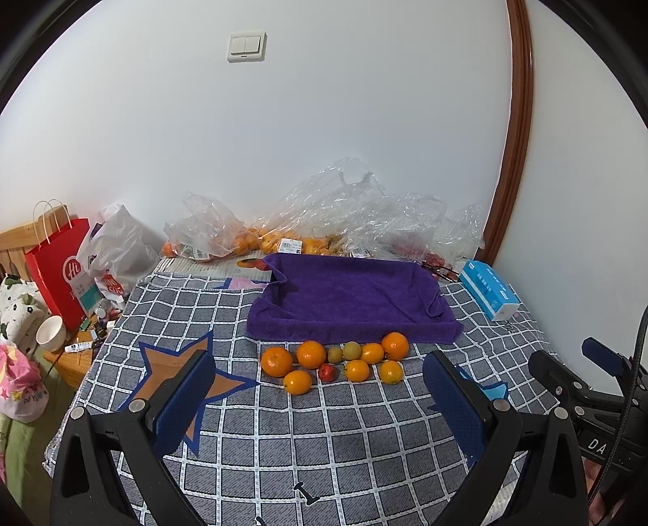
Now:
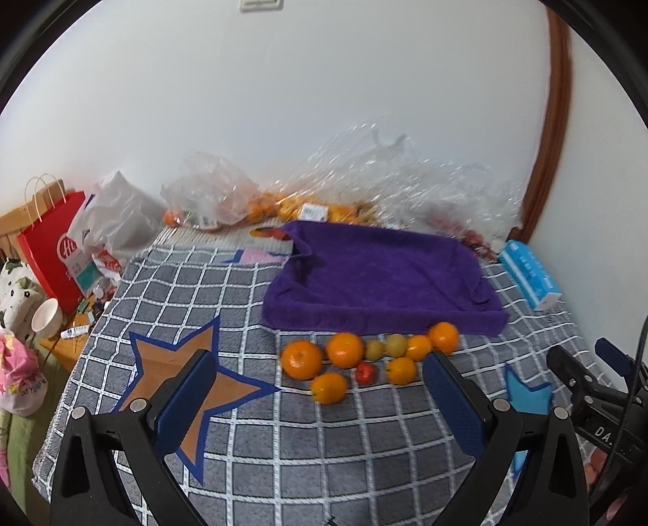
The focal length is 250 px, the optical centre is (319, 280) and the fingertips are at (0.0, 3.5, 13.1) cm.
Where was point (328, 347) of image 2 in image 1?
[297, 352]
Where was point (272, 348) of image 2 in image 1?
[254, 354]
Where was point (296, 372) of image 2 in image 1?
[272, 370]
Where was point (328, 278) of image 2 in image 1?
[300, 300]
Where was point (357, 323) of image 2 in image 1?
[321, 334]
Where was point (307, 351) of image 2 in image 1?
[280, 354]
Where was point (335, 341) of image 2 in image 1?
[302, 347]
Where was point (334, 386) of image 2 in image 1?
[301, 381]
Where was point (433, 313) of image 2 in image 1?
[388, 325]
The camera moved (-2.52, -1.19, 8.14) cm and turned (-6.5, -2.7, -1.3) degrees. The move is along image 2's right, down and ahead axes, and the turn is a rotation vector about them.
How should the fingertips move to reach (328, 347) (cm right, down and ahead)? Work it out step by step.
In image 1: (297, 352)
Lens distortion: small
Without the rotation = (297, 352) rotated by (6.5, 2.7, 1.3) degrees = (308, 322)
Shift in y = 322 - 347 = -25 px
Pixels from centre = 322 - 280 = 42 px
Depth = (focal length × move down - pixels from centre × move ahead) / shift = (250 × (-1.19) - 42 × 8.14) / (-25) = (-297.5 - 341.88) / (-25) = -639.38 / (-25) = 25.6 cm
Right of the camera = (x - centre x) × depth / focal length = (328 - 319) × 25.6 / 250 = 0.9 cm
Down from the camera = (y - centre y) × depth / focal length = (347 - 280) × 25.6 / 250 = 6.9 cm
Offset = (right, down, depth) - fingertips = (0.9, 6.9, 25.6) - (0.0, 3.5, 13.1) = (0.9, 3.4, 12.5) cm
Between the fingers? no
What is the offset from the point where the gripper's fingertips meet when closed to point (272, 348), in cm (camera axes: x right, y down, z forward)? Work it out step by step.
In image 1: (254, 354)
Lens distortion: too large to triangulate
Depth ≈ 26.9 cm
Right of the camera ≈ -5.2 cm
Down from the camera ≈ 7.6 cm
Offset = (right, down, depth) - fingertips = (-5.2, 7.6, 26.9) - (0.0, 3.5, 13.1) = (-5.2, 4.1, 13.8) cm
Between the fingers? no
